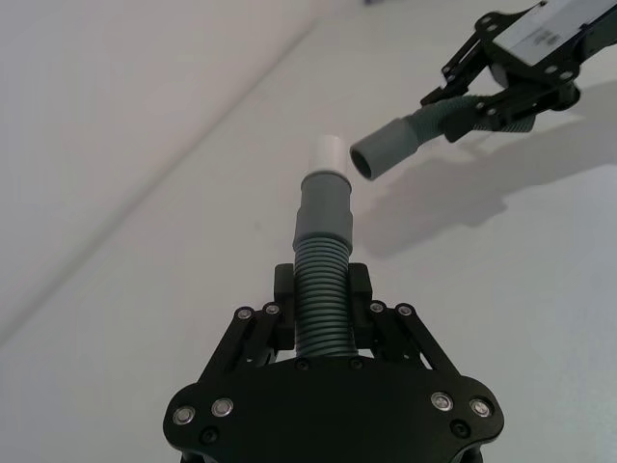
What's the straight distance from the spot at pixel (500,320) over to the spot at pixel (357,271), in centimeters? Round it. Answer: A string stretched from the spot at pixel (500,320) to the spot at pixel (357,271) would measure 13 cm.
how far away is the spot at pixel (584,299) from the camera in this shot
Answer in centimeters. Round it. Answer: The estimated depth of the spot at pixel (584,299) from the camera is 24 cm.
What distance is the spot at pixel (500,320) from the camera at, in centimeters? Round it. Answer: Measured from the camera, the spot at pixel (500,320) is 24 cm away.
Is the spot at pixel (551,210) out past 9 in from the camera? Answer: Yes
